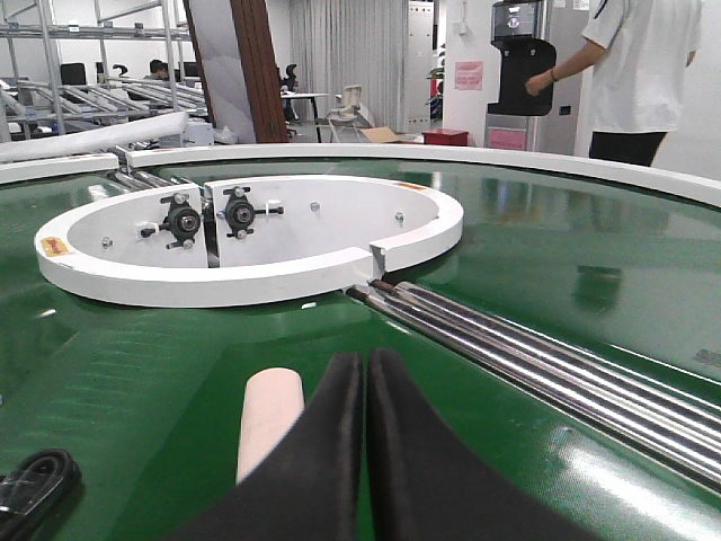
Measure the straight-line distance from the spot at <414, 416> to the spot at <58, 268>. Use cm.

68.1 cm

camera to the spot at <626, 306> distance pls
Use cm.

62.5 cm

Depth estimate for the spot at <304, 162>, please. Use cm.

162.5 cm

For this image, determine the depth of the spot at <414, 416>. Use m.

0.089 m

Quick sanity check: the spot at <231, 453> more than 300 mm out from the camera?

yes

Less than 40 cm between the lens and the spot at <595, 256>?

no

